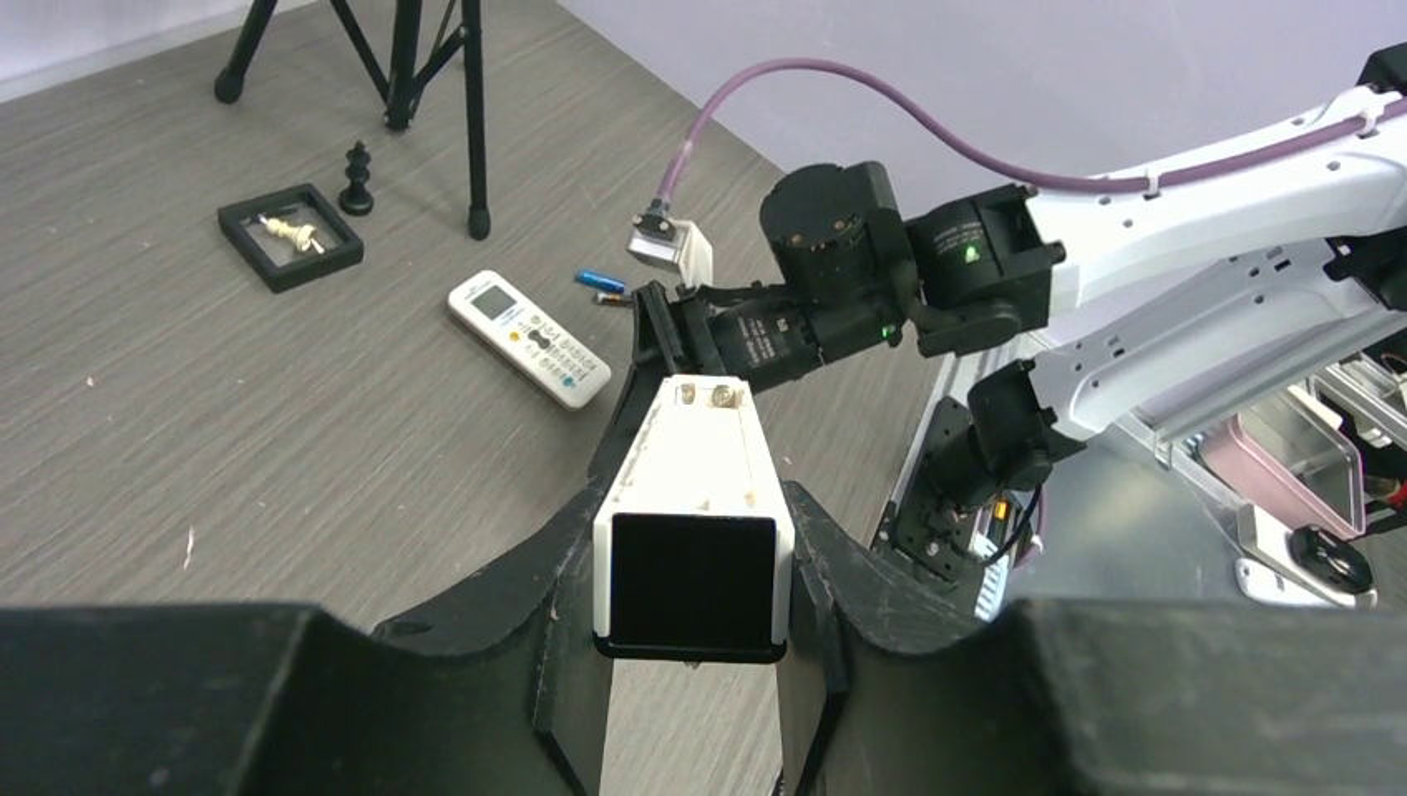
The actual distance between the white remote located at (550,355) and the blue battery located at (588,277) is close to 10.9 centimeters.
